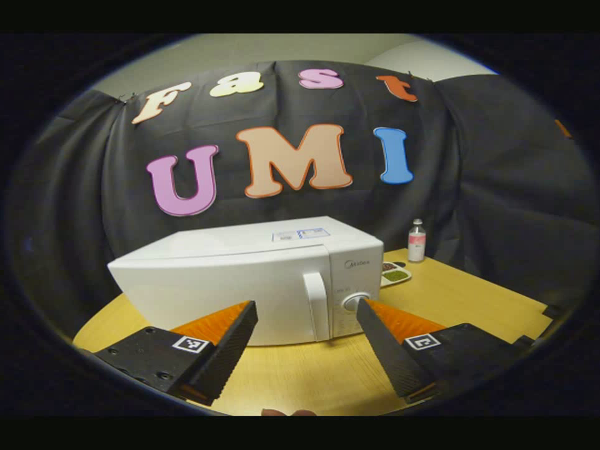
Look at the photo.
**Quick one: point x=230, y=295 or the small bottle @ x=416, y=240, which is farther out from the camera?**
the small bottle @ x=416, y=240

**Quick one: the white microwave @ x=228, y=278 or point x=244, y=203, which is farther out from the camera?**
point x=244, y=203

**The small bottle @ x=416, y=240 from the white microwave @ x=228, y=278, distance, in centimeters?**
approximately 57.9 centimeters

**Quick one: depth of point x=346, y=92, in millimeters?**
approximately 569 millimeters

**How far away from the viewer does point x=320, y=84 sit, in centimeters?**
approximately 55.5 centimeters

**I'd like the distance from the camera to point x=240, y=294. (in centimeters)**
approximately 21.7 centimeters

